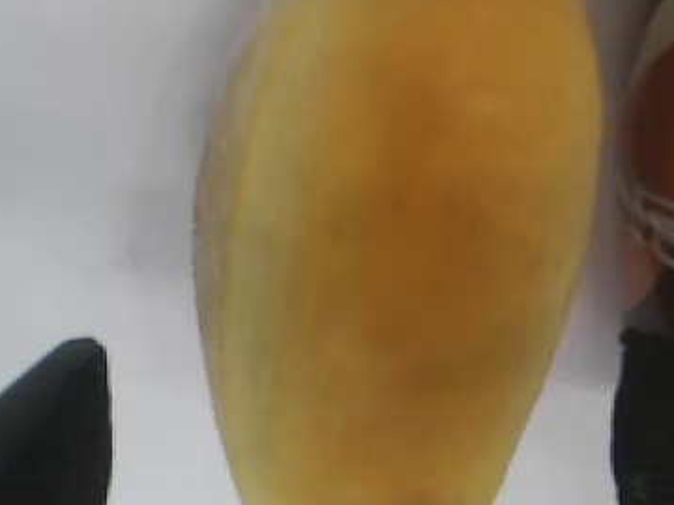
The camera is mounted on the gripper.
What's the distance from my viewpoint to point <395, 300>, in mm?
The depth is 124 mm.

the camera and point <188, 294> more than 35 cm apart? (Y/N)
N.

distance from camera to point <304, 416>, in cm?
It's 13.4 cm away.

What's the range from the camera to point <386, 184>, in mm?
Looks like 119 mm.

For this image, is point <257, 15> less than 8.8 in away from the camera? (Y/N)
Y.

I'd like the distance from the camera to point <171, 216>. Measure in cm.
About 18.6 cm.

